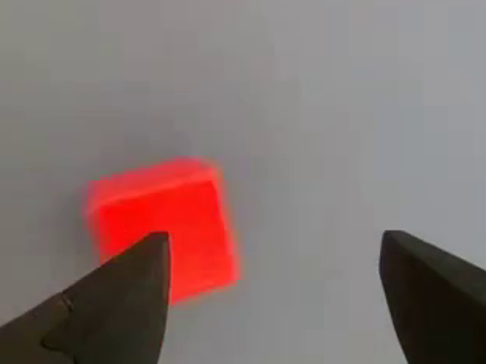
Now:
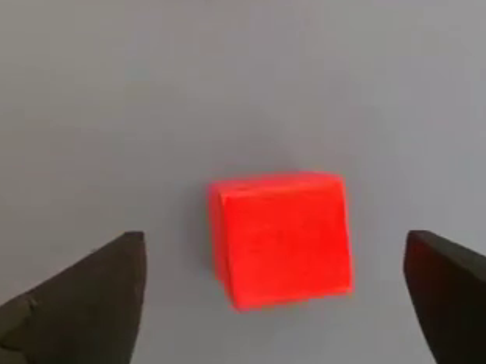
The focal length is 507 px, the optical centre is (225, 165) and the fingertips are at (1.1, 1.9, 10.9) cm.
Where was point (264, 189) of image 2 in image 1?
[145, 185]
